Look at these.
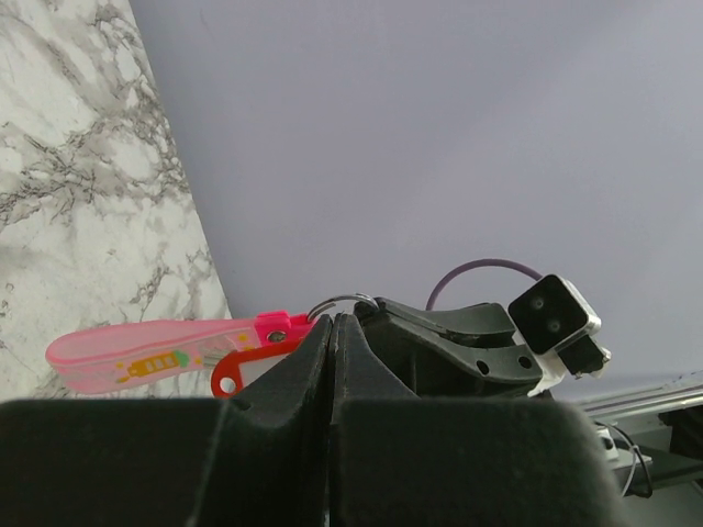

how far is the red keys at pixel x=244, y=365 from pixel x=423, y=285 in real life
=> ~58.6 centimetres
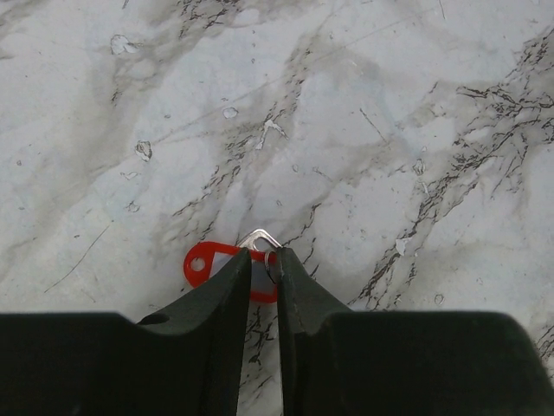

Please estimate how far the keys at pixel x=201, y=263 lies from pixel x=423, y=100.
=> ~14.4 centimetres
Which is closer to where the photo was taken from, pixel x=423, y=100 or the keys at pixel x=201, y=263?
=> The keys at pixel x=201, y=263
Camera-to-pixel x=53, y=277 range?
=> ~13.6 centimetres
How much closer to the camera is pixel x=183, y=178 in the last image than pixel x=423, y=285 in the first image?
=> 58.2 centimetres
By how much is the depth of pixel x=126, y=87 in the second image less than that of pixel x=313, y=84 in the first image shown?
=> 47.9 centimetres
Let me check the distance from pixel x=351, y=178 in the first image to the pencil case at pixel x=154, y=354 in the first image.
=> ~54.1 centimetres
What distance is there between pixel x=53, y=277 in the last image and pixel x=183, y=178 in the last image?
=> ~6.6 centimetres
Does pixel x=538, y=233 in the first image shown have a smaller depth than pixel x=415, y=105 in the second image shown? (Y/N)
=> N
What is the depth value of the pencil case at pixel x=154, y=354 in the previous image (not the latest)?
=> ~16.2 centimetres
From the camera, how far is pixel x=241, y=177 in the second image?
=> ~15.7 centimetres
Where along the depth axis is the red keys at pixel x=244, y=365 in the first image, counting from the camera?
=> ~16.7 centimetres
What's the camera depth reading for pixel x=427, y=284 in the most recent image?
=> ~18.1 centimetres
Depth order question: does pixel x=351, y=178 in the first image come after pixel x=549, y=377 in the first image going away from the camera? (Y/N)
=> Y
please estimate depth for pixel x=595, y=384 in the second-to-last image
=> ~81.7 centimetres
